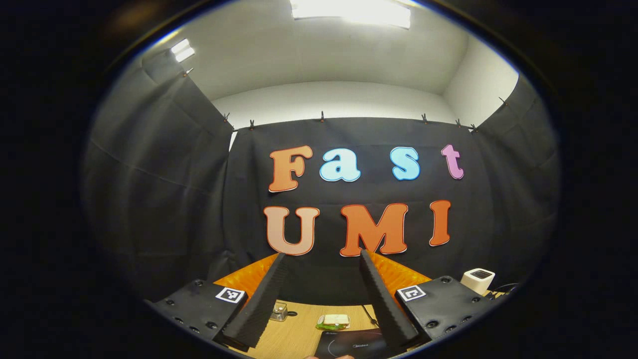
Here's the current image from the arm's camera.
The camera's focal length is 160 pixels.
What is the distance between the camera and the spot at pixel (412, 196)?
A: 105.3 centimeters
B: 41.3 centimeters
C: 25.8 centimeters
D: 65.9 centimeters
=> D
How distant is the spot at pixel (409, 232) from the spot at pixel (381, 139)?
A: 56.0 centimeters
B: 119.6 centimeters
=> A
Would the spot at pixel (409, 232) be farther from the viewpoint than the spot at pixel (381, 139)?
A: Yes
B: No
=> B
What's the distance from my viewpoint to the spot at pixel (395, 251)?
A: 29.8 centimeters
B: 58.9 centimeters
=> B
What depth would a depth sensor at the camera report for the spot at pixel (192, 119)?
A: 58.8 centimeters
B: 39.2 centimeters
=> A
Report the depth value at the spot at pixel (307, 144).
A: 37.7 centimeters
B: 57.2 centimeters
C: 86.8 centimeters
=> C
